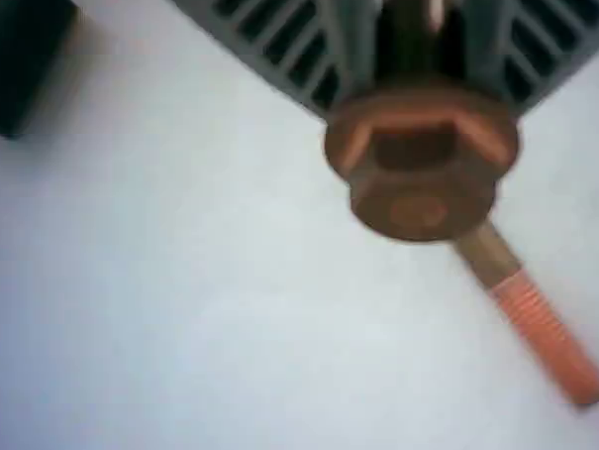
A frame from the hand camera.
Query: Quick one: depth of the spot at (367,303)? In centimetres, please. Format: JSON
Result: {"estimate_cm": 24.1}
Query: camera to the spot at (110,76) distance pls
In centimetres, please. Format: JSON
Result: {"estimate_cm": 21.5}
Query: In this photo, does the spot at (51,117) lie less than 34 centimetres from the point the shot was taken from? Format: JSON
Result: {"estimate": true}
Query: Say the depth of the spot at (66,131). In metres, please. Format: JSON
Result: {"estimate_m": 0.218}
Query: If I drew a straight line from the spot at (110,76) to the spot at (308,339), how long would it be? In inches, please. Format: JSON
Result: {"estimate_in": 6.5}
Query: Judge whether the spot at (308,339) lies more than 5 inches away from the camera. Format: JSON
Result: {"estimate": true}
